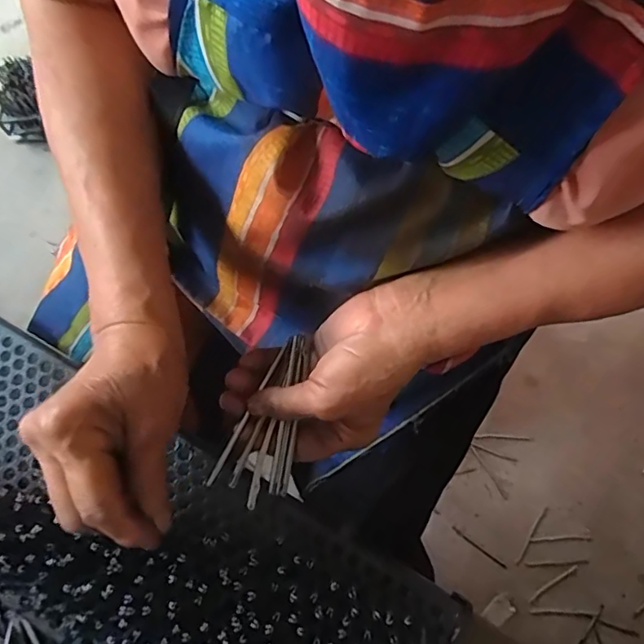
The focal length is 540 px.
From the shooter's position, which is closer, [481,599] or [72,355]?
[72,355]

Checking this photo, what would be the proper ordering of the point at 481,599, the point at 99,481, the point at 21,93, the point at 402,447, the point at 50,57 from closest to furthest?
the point at 99,481 → the point at 50,57 → the point at 402,447 → the point at 481,599 → the point at 21,93

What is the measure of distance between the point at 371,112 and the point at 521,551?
2.867 ft

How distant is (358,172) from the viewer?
29.2 cm

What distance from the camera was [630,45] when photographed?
0.19 m

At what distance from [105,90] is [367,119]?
18.9 cm

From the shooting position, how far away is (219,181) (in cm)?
33.0

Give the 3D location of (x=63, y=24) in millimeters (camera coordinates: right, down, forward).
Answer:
(-146, -169, 308)

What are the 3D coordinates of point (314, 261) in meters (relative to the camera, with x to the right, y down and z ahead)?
(-0.005, -0.038, 0.343)

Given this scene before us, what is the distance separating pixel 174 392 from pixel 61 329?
0.26 m

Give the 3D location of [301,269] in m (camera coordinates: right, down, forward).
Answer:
(-0.013, -0.034, 0.350)

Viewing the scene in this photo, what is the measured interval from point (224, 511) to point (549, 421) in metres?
0.74

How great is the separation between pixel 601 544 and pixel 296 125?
2.906 feet

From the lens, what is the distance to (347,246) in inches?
12.88

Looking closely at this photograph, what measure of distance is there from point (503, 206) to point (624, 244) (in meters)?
0.07

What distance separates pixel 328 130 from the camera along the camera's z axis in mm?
302

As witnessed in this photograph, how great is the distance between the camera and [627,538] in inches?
35.06

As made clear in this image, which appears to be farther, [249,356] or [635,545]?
[635,545]

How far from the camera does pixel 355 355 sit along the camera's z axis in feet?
1.03

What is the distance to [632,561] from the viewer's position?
0.88m

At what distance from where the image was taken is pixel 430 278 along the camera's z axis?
326 mm

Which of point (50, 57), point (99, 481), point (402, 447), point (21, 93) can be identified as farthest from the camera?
point (21, 93)

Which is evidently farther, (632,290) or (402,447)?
(402,447)
